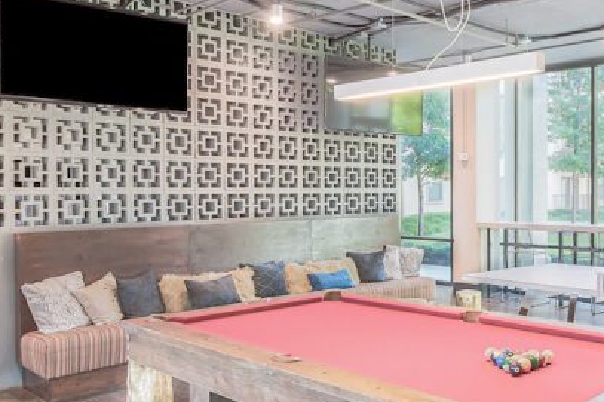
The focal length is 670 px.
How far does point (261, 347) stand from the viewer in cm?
313

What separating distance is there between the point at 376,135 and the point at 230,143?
208cm

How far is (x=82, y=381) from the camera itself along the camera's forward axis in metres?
5.36

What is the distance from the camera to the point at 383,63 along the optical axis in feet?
25.4

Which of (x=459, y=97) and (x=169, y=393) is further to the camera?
(x=459, y=97)

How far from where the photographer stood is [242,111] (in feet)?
23.2

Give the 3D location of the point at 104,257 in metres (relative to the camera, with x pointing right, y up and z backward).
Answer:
(-1.62, -0.49, -6.12)

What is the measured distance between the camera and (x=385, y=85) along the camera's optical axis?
4.14m

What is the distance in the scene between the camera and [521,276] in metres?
5.71

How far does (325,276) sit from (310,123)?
6.00ft

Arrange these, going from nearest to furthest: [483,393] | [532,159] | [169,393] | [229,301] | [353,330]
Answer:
1. [483,393]
2. [353,330]
3. [169,393]
4. [229,301]
5. [532,159]

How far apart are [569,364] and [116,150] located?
4739 mm

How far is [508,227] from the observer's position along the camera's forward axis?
8492 mm

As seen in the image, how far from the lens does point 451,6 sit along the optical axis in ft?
21.3

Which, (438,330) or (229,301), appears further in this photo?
(229,301)

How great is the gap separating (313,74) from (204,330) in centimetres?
458

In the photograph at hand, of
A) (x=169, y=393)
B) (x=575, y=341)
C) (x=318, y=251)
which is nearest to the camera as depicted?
(x=575, y=341)

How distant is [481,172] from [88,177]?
17.6 feet

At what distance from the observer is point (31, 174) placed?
19.5 feet

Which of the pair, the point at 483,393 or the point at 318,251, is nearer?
the point at 483,393

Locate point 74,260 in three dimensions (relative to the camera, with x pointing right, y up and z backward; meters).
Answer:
(-1.81, -0.50, -5.97)

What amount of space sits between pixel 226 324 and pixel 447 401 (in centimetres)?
190

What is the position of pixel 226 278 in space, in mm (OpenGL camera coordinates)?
(-632, -693, -6166)
